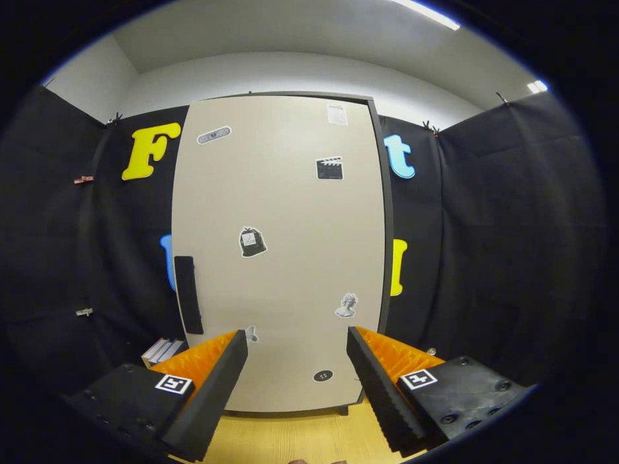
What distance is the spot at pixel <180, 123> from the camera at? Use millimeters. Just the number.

765

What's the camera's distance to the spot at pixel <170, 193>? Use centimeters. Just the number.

74.3

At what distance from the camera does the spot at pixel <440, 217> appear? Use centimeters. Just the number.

92.5

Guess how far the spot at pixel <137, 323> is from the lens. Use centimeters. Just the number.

64.3

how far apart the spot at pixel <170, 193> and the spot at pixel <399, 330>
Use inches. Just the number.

49.3

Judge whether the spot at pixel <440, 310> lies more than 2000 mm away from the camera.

No

